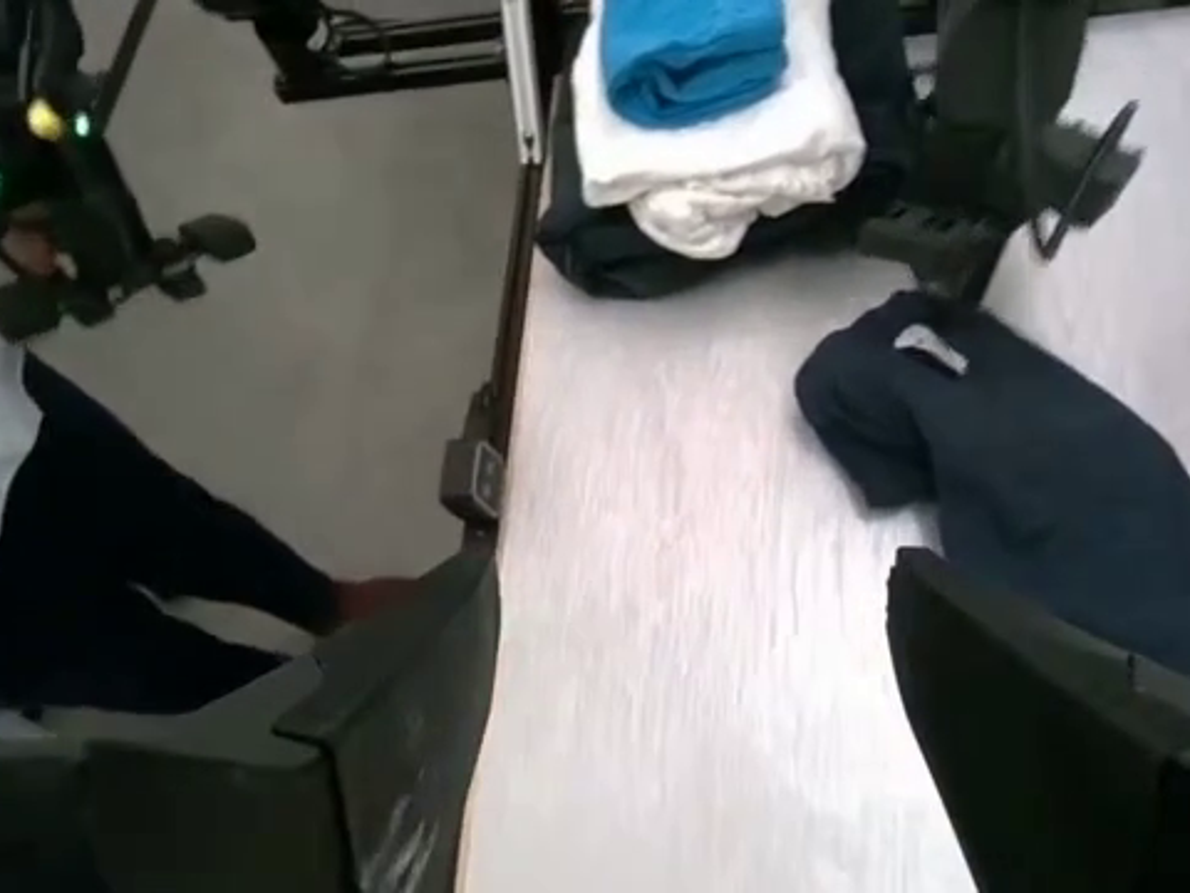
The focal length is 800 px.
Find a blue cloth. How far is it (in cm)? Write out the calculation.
Position in the image: (692, 50)
Endpoints: (603, 64), (784, 64)
Span in pixels = 784 − 603 = 181 px
Actual span ≈ 12.6 cm
Distance from the camera = focal length × actual span ÷ span in pixels = 800 × 12.6 ÷ 181 = 55.7 cm
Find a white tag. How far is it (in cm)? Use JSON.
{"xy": [918, 338], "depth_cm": 53.1}
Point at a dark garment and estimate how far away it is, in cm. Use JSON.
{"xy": [1077, 519], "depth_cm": 46.6}
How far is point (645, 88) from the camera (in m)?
0.561
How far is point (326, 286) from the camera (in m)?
1.846
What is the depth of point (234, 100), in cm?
222.3
